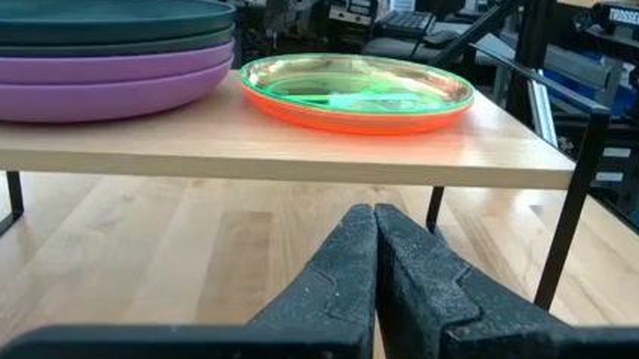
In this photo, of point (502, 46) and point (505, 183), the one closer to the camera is point (505, 183).
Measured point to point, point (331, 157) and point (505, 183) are 9.2 cm apart.
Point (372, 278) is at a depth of 7.4 cm.
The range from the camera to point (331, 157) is 24.5 cm.
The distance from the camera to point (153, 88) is 26.1 cm.
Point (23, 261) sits 39.2 cm from the camera.
